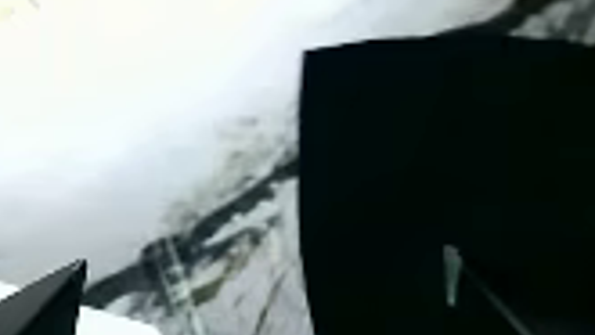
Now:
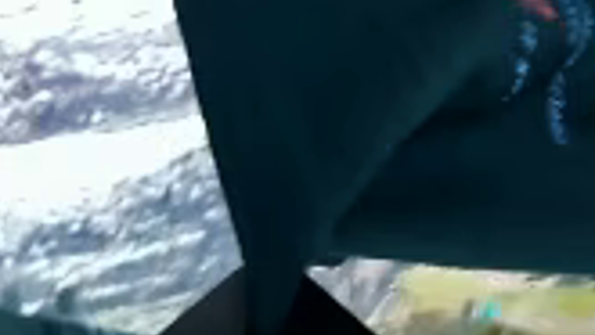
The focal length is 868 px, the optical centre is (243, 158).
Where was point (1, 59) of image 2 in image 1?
[118, 244]
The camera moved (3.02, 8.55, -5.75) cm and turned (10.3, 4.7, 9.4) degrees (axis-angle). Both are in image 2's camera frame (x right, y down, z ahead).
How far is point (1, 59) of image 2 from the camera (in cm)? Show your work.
Match in image 1: (118, 244)
Lens distortion: small
Without the rotation = (118, 244) rotated by (-10.3, -4.7, -9.4) degrees = (68, 435)
Shift in y = 435 - 59 = 376 px
Pixels from centre = 435 - 158 = 277 px
Depth = (focal length · move down - pixels from centre · move ahead) / shift = (868 · 8.55 - 277 · (-5.75)) / 376 = (7421.4 - (-1592.75)) / 376 = 9014.15 / 376 = 24.0 cm
